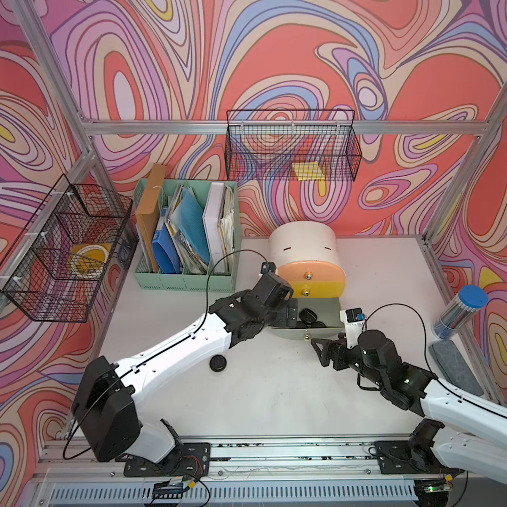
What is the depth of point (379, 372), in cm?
63.0
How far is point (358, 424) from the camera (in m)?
0.82
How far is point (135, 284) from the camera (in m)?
1.06
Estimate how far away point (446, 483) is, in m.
0.72
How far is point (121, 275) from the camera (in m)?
1.17
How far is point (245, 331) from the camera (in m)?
0.55
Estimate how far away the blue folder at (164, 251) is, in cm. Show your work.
True size ≈ 15.7 cm
Edges: (156, 228), (171, 274)
Size in pixels = √((171 - 156)² + (274 - 228)²) = 48 px
Focal length ≈ 310 px
Depth = focal length · true size / size in pixels = 310 · 15.7 / 48 = 101.4 cm
